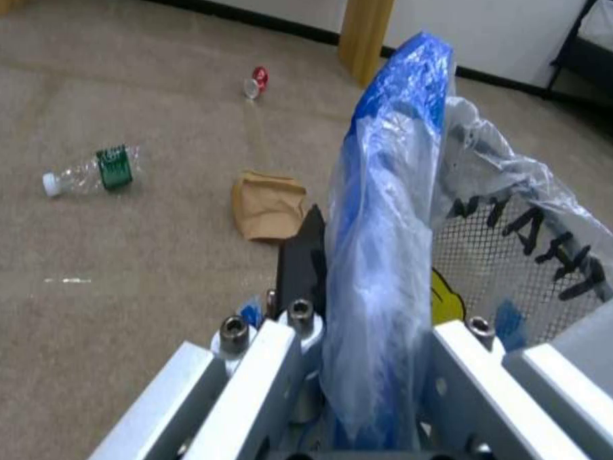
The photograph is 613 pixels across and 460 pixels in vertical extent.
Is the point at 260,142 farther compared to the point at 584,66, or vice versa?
the point at 584,66

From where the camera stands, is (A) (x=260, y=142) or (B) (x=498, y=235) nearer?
(B) (x=498, y=235)

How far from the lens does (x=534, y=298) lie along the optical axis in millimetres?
183

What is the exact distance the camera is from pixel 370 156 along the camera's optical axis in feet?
0.35

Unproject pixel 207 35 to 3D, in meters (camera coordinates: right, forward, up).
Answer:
(-0.420, 1.398, 0.618)

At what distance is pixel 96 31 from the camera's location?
3.761ft

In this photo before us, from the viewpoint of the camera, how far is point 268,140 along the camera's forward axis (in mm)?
971

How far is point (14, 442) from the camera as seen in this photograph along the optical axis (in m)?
0.37

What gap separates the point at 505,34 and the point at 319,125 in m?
1.65

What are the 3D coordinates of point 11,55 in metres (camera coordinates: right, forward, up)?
(-0.811, 0.896, 0.358)

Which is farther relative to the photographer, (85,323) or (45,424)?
(85,323)

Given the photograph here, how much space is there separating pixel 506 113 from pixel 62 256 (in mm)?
2060

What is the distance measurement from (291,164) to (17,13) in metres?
1.00

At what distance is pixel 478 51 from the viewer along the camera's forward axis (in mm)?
2072

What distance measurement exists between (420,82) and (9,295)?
2.002 ft

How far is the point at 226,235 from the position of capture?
67.7 centimetres

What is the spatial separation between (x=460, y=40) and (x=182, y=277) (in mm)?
2052

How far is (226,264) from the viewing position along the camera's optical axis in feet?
2.05

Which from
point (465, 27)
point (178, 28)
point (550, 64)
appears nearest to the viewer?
point (178, 28)

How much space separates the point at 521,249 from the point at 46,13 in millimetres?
1497

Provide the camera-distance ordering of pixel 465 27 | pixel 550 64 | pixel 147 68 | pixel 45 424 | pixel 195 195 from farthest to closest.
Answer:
pixel 550 64
pixel 465 27
pixel 147 68
pixel 195 195
pixel 45 424

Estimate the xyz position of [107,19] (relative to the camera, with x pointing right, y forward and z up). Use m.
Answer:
(-0.754, 1.242, 0.599)

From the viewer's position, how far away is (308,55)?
5.186ft
